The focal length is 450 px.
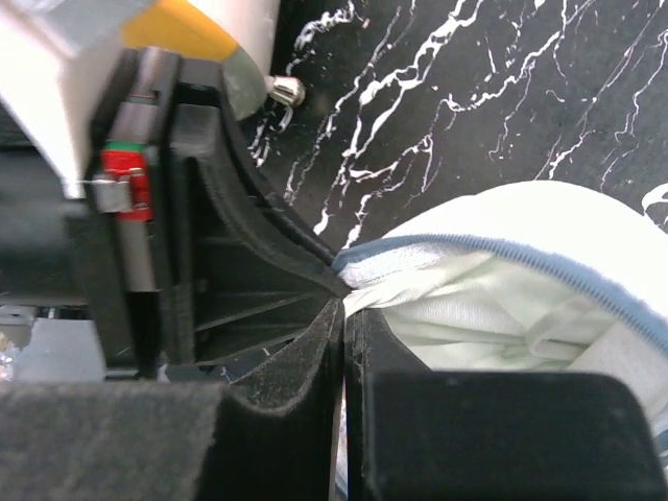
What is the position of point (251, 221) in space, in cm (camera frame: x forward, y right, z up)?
(14.4, -2.6, 0.9)

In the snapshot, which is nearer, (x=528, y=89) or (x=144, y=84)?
(x=144, y=84)

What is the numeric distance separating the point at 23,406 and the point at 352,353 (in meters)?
0.066

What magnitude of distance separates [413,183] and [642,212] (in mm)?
139

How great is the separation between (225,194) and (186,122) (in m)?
0.021

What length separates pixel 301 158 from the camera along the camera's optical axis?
38.3 centimetres

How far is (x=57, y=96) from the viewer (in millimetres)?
98

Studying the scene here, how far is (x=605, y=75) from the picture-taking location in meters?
0.240

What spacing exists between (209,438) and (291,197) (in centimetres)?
35.5

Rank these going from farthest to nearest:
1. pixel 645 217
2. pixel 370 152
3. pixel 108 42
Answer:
pixel 370 152 → pixel 645 217 → pixel 108 42

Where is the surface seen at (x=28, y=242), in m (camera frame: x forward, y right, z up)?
(0.131, -0.083, 0.002)

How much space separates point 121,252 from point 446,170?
21.9cm

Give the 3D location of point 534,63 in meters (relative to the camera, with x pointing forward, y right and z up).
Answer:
(0.268, 0.123, 0.115)

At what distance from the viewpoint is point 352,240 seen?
1.093 ft

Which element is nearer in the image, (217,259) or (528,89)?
(217,259)

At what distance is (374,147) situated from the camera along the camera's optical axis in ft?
1.101

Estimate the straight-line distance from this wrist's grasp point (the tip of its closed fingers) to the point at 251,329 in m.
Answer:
0.055

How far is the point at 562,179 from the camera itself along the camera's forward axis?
245 millimetres

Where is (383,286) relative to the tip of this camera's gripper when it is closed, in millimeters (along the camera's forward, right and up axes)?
(26, 15, 5)

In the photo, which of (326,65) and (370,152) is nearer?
(370,152)

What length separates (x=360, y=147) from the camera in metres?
0.343

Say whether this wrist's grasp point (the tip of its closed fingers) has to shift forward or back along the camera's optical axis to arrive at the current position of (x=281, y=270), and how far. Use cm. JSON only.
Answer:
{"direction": "forward", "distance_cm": 2.0}

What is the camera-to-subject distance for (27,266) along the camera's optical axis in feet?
0.438

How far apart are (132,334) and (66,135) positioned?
66 millimetres

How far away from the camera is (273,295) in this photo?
0.177 m

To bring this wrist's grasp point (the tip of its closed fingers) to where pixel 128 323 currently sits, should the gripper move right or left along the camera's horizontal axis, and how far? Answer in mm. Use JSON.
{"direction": "left", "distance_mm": 66}

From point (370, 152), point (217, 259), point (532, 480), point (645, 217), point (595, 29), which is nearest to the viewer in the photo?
point (532, 480)
